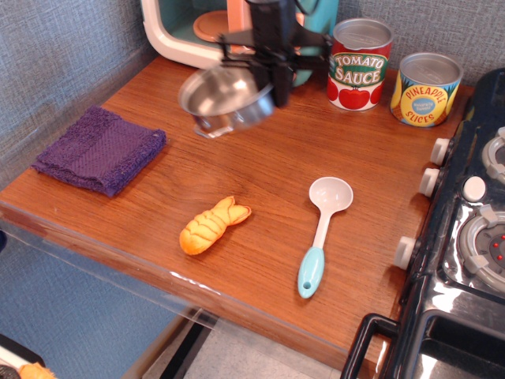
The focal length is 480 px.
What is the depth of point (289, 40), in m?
0.409
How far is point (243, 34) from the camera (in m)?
0.424
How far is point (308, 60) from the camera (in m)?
0.417
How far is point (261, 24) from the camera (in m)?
0.393
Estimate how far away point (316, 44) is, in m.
0.400
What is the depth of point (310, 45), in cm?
40.1
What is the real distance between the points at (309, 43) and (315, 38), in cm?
0.9
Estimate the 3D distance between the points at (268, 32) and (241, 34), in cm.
3.6
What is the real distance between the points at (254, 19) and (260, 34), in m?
0.014
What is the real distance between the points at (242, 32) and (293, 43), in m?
0.051
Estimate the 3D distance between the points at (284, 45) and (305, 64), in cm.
2.8
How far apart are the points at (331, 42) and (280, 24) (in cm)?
4.5
